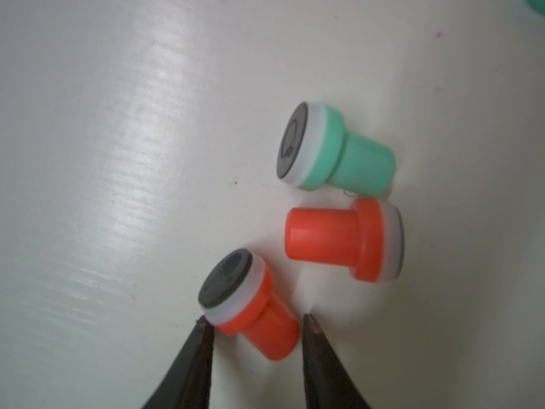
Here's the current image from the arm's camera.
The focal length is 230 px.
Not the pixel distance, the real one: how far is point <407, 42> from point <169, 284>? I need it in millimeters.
about 125 millimeters
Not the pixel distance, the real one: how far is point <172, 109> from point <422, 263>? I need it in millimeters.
about 114 millimeters
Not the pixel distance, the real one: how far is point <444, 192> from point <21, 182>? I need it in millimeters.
about 166 millimeters
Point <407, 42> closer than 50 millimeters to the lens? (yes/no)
no
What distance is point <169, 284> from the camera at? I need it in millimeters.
about 95 millimeters
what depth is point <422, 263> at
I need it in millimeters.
about 98 millimeters
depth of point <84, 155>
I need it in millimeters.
about 85 millimeters
